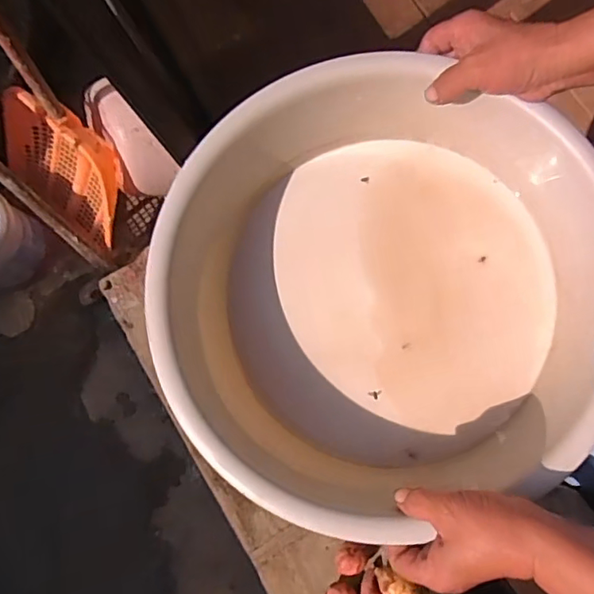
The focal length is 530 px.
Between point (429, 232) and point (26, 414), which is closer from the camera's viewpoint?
point (429, 232)

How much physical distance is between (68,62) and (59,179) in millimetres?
396

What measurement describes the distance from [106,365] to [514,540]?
1463 mm

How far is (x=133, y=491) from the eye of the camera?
1551 millimetres

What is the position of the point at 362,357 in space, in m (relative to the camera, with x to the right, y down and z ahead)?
(0.060, 0.054, 0.468)

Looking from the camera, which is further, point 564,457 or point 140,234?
point 140,234

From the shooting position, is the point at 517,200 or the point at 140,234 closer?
the point at 517,200

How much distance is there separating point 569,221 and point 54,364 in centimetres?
165.3

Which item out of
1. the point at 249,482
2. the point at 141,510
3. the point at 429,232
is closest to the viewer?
the point at 249,482

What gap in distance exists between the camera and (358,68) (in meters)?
0.416

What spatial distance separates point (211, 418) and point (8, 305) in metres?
1.554

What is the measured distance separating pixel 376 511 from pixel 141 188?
1313 mm

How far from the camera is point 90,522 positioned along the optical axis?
5.202ft

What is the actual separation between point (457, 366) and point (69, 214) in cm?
151.9

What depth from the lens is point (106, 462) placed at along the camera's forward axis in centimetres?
158.4

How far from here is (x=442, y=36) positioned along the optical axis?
1.303 ft

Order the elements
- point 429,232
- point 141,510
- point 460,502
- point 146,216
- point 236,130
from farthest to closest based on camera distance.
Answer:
point 146,216 → point 141,510 → point 429,232 → point 236,130 → point 460,502

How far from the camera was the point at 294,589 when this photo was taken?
1293mm

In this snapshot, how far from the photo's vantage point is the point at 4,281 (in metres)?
1.691

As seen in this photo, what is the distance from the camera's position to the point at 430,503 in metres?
0.349

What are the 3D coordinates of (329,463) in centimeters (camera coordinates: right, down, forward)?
(2.9, 13.8, 44.5)

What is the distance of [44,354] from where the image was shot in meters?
1.750

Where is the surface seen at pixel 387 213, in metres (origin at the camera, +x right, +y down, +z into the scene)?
(0.086, -0.077, 0.486)
